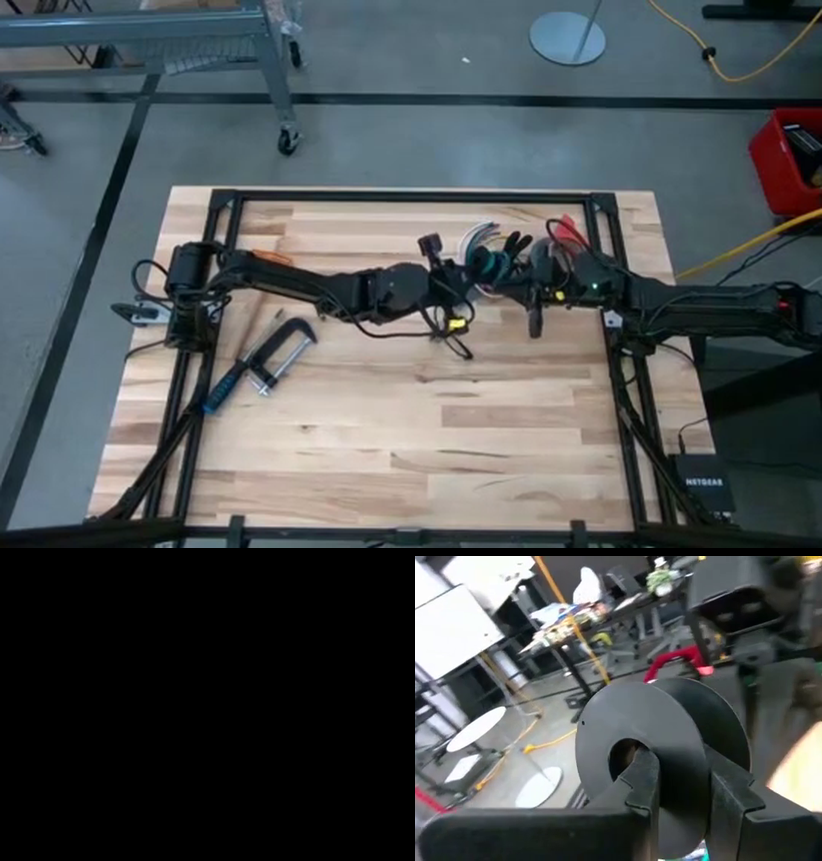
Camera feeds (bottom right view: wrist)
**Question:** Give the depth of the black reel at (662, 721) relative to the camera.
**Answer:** approx. 93 millimetres

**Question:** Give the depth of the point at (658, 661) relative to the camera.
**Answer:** approx. 2513 millimetres

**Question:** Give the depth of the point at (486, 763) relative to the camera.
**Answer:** approx. 3074 millimetres

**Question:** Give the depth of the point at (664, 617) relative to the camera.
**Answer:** approx. 2654 millimetres

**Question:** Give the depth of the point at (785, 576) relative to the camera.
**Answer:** approx. 141 millimetres

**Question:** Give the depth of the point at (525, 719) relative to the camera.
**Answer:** approx. 3734 millimetres

